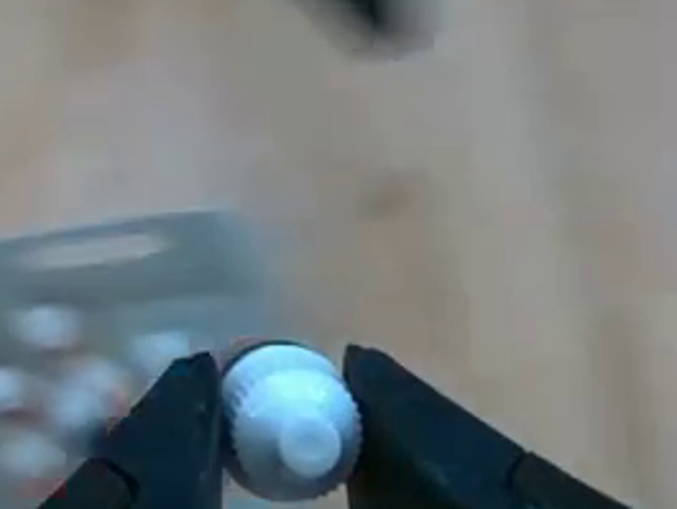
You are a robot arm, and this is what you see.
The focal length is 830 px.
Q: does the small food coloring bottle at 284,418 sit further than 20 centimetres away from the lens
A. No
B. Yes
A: A.
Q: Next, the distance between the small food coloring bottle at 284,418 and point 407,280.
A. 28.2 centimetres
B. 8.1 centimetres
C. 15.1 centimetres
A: A.
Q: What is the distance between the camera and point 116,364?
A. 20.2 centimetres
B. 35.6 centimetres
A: B.
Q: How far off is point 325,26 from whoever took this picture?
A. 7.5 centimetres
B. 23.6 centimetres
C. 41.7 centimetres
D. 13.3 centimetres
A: C.
